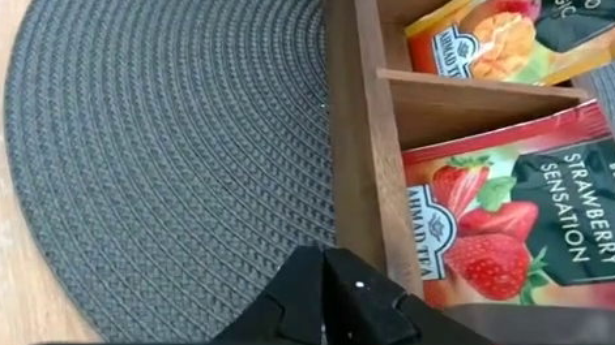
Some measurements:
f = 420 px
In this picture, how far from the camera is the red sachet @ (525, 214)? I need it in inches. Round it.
6 inches
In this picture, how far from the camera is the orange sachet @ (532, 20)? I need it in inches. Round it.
7 inches
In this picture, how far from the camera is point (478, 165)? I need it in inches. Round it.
6 inches
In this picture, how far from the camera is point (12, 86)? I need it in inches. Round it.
7 inches
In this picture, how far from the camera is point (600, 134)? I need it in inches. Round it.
6 inches
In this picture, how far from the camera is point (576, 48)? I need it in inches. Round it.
6 inches
